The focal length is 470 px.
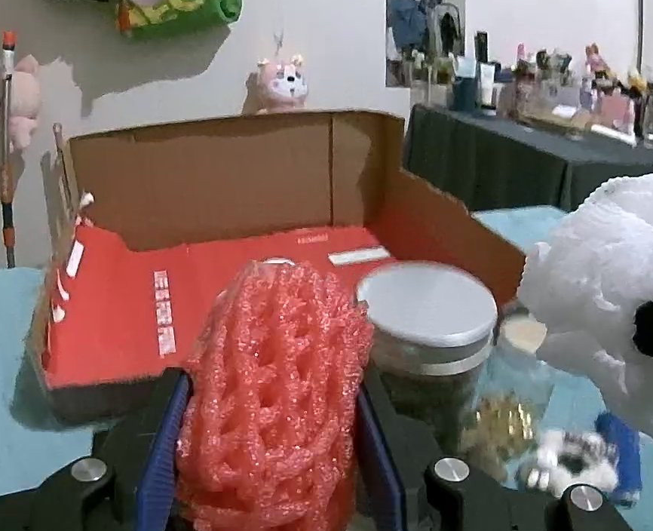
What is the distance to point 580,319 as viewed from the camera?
14.7 cm

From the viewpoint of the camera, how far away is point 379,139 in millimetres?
526

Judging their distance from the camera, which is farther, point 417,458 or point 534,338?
point 534,338

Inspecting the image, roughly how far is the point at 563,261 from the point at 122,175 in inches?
16.72

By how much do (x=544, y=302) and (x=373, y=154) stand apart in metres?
0.399

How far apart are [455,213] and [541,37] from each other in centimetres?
146.1

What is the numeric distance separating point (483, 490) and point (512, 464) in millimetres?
216

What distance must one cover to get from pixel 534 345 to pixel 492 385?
36 millimetres

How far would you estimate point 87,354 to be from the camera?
29.4 centimetres

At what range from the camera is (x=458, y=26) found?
4.396 ft

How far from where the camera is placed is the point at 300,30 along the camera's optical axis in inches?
47.29

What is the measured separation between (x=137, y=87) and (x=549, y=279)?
4.040 feet

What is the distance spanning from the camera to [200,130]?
0.455m

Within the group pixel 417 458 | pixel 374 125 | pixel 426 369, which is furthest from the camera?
pixel 374 125

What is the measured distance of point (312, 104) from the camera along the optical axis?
1.309 metres

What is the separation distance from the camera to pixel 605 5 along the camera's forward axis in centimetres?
147.3

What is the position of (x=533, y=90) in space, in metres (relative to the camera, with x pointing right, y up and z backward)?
(0.638, 0.519, -1.240)

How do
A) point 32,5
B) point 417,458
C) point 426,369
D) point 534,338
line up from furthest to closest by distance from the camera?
point 32,5, point 534,338, point 426,369, point 417,458

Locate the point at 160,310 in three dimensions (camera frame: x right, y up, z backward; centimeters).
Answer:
(-14.2, -3.9, -38.3)

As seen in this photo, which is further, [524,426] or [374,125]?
[374,125]

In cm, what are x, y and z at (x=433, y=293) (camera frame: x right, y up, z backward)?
(4.3, -1.1, -18.3)

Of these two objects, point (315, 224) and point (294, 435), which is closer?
point (294, 435)

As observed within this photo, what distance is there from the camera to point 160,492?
0.076 m
